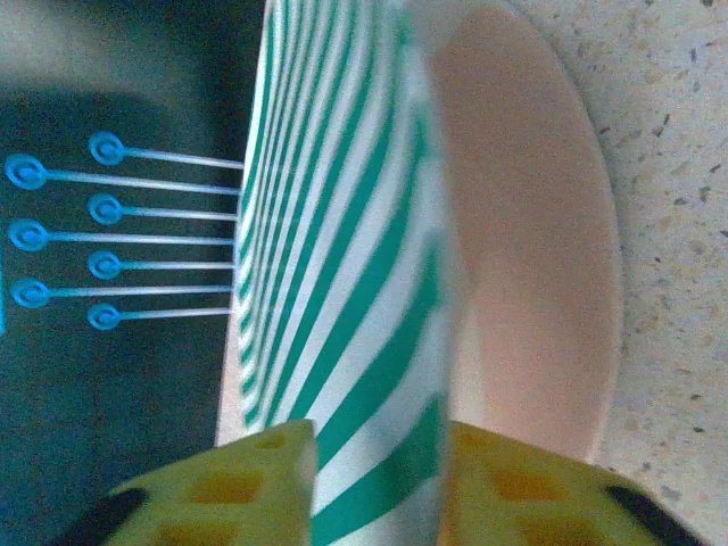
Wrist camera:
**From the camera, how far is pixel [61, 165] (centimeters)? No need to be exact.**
25 centimeters

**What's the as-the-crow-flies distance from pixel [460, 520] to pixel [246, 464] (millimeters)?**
34 millimeters

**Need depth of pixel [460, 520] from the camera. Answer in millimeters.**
65 millimeters

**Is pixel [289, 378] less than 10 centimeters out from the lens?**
No

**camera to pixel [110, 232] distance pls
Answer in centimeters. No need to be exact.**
28 centimeters

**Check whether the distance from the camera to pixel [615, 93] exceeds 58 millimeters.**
Yes

